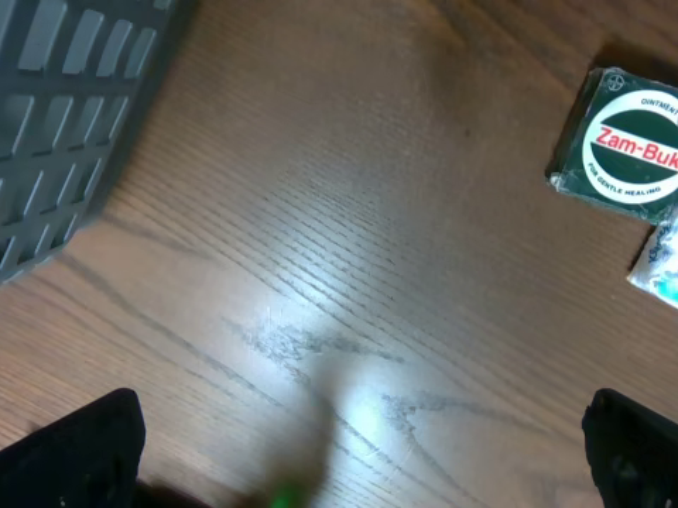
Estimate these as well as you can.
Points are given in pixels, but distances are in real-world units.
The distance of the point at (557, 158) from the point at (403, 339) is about 14.2 centimeters.
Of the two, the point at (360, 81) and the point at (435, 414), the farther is the point at (435, 414).
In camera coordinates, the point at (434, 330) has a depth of 29.2 centimeters.
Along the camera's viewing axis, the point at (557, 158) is 24.4 centimeters out.
